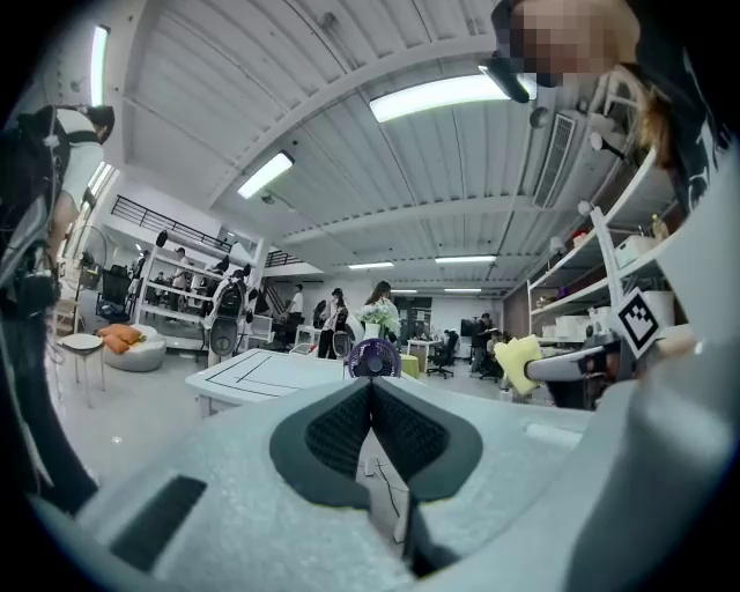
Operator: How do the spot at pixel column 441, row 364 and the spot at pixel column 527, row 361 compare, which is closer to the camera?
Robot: The spot at pixel column 527, row 361
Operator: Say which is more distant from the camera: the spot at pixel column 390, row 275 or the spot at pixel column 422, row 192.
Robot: The spot at pixel column 390, row 275
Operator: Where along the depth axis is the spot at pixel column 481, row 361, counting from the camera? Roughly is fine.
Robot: 13 feet
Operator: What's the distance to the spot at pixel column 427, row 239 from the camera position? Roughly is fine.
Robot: 12 feet
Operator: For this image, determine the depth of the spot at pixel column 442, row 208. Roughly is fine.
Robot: 8 feet
